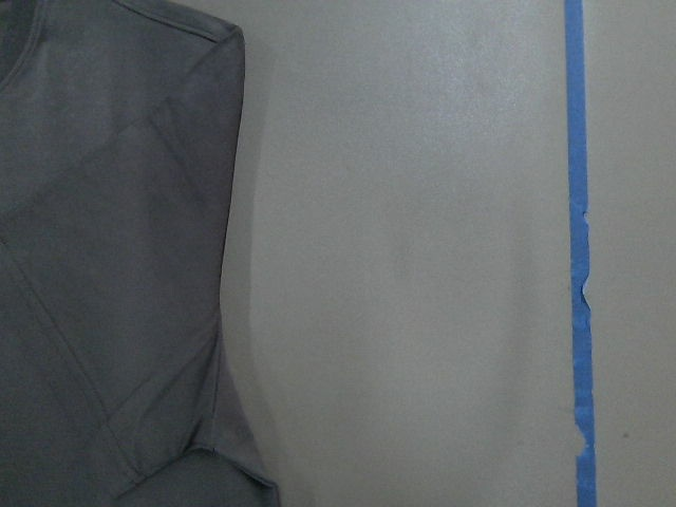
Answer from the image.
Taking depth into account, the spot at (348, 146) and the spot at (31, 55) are 20.6cm apart.
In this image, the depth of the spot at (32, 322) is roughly 28.7cm.
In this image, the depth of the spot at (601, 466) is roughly 25.9cm.
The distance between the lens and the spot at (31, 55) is 30.2cm.
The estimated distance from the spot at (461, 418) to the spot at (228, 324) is 14.0cm.
